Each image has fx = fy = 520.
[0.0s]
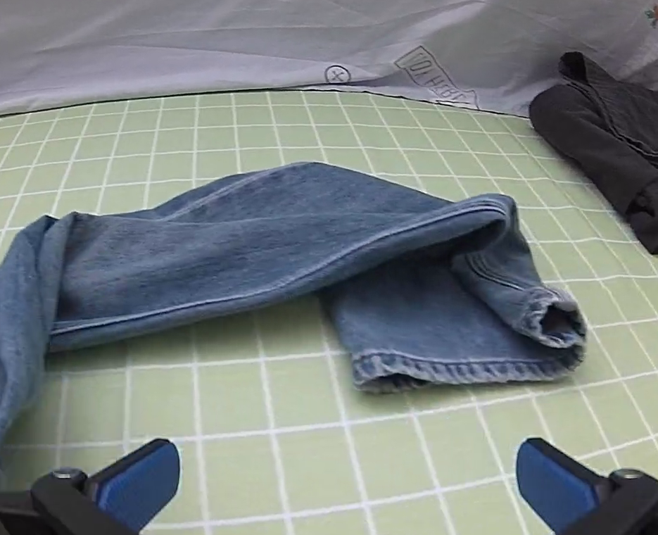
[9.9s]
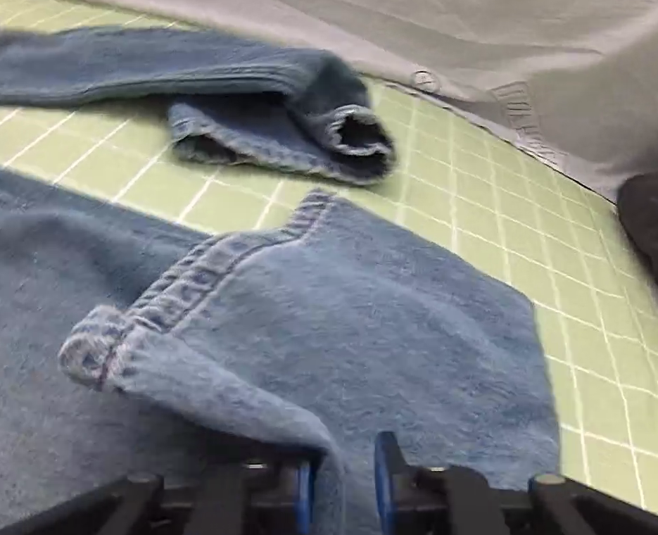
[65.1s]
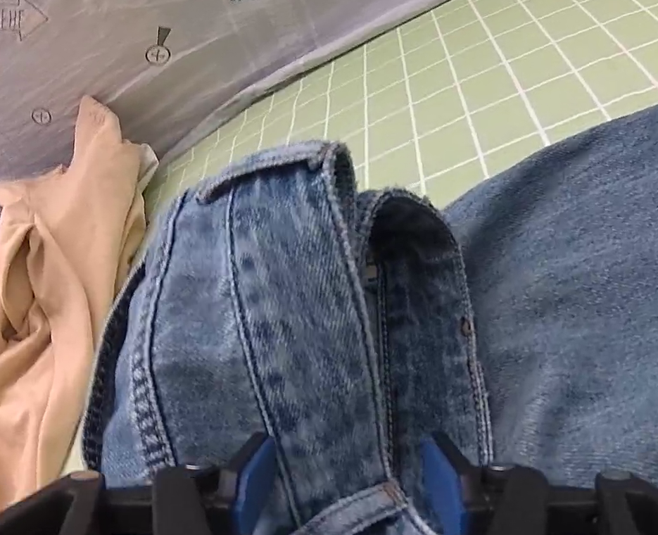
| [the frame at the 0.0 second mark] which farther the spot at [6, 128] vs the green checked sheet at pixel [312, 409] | the spot at [6, 128] |
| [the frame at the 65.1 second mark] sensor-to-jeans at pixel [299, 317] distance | 142 mm |
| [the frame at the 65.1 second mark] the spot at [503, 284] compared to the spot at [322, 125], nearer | the spot at [503, 284] |
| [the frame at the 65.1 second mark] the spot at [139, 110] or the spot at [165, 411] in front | the spot at [165, 411] |
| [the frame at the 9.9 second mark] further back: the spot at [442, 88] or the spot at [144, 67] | the spot at [442, 88] |
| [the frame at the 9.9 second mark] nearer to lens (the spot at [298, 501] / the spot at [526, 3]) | the spot at [298, 501] |
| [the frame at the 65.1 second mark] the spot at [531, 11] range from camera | 363 mm |
